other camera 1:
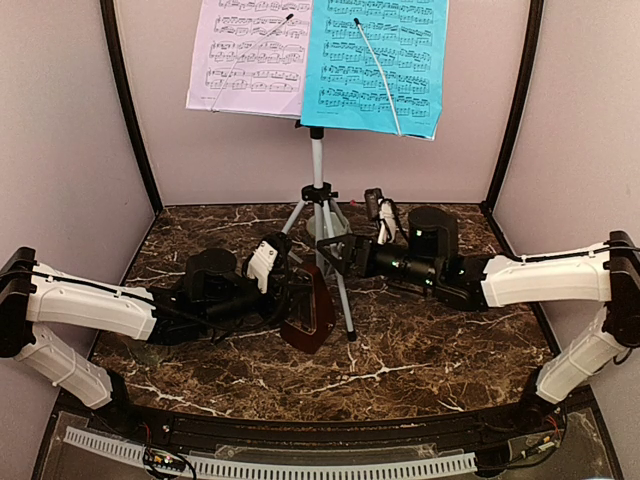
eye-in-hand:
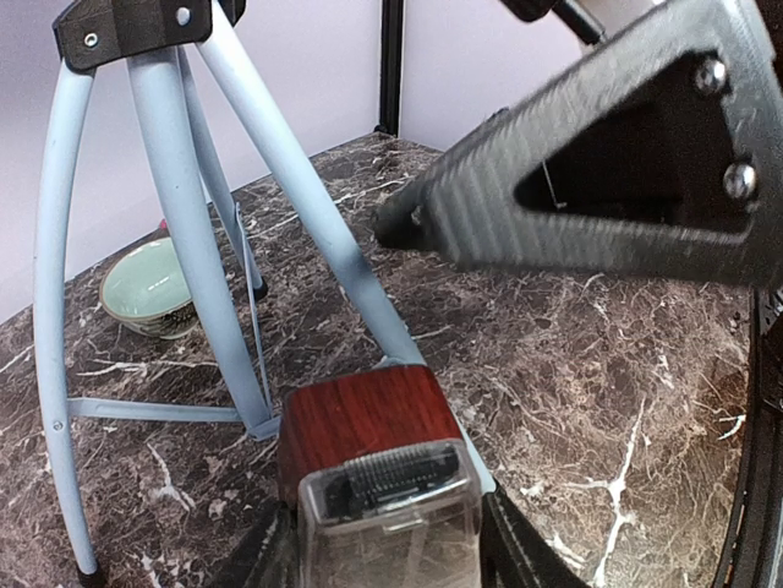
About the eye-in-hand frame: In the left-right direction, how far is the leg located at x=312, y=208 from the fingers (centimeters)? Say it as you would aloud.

Left: three centimetres

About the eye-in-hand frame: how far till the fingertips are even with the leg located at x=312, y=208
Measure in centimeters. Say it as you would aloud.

Eight centimetres

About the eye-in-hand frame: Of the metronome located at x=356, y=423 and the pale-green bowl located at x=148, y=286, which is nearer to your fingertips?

The metronome

